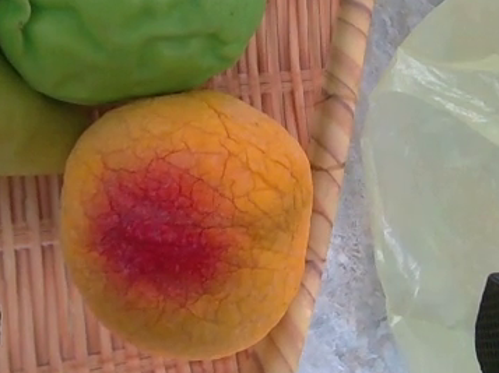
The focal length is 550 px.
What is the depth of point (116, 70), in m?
0.116
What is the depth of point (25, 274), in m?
0.152
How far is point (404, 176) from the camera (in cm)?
21.7
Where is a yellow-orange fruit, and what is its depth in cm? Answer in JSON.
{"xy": [187, 224], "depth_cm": 10.9}
